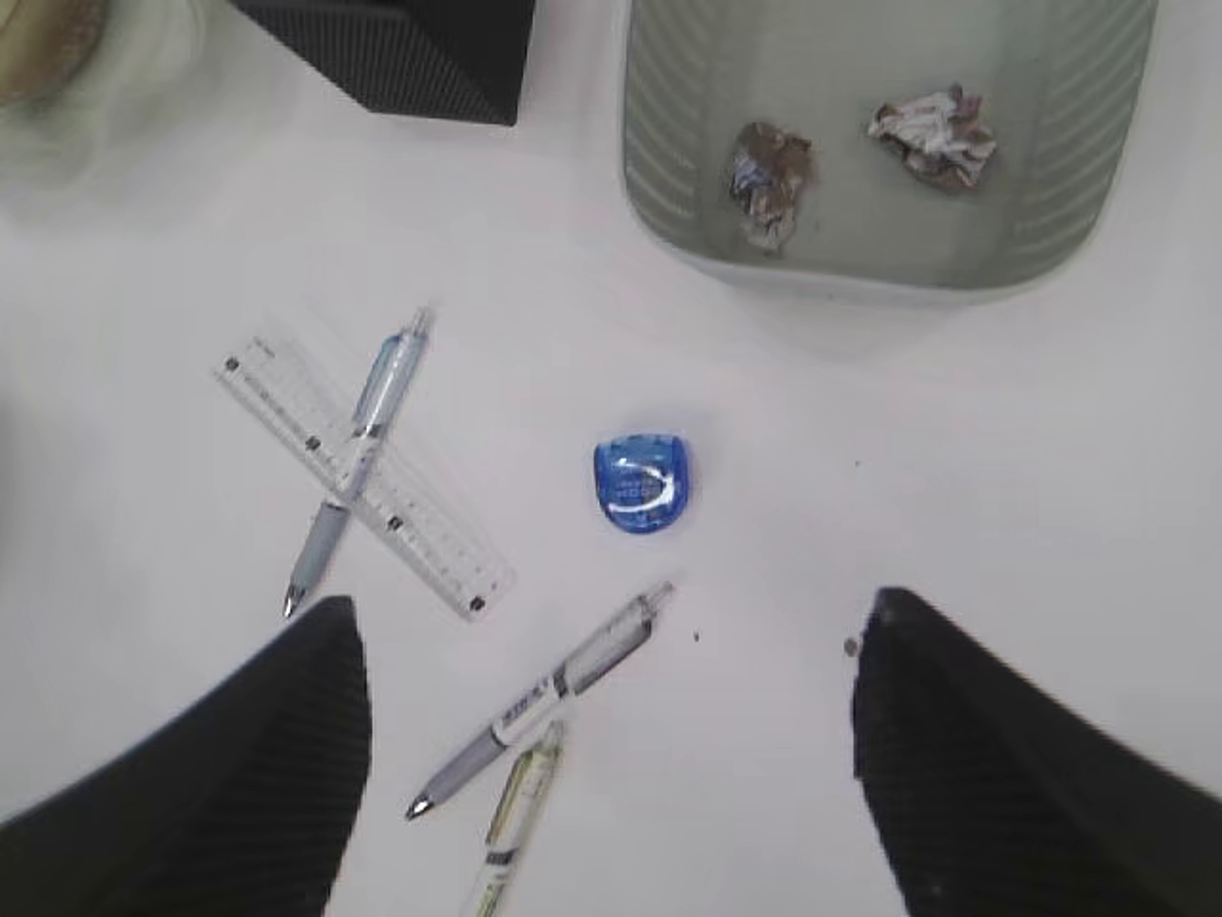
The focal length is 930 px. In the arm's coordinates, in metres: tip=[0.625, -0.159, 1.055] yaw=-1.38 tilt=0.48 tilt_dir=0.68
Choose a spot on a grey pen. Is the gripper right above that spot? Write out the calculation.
Grey pen: pixel (631, 629)
Spot straight below the gripper: (749, 479)
Offset right in the image ≈ -0.047 m
Offset up in the image ≈ -0.060 m
Image right, in the arm's axes = (cos(yaw), sin(yaw)) = (cos(-1.38), sin(-1.38)) = (0.190, -0.982)
Image up, in the arm's axes = (-sin(yaw), cos(yaw)) = (0.982, 0.190)
Move = offset right × image right + offset up × image up = -0.047 × (0.190, -0.982) + (-0.060) × (0.982, 0.190) = (-0.068, 0.035) m
New position = tip + move = (0.625, -0.159) + (-0.068, 0.035) = (0.557, -0.124) m
Distance to move = √((-0.068)² + 0.035²) = 0.076 m
Lined up (within 0.02 m)? 0.076 ≥ 0.02, so no
